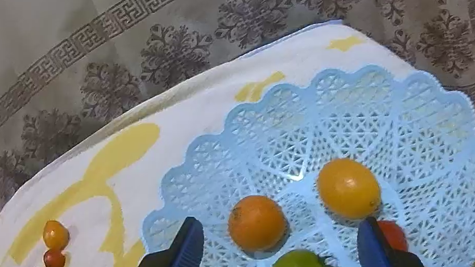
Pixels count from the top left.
Camera stays still; the yellow-orange fruit at [349, 188] moves. Right or left to be horizontally centred? left
Does the mandarin appear to the left or to the right of the yellow-orange fruit at [349, 188] in the frame? left
If the robot picked up the blue lattice basket at [386, 94], which horizontal direction would it need to carry it to reach the mandarin? left
From the mandarin, is the blue lattice basket at [386, 94] down or up in the frame? up
Would the robot find the mandarin too wide for its fingers, which open to 9 cm? Return a boolean. false
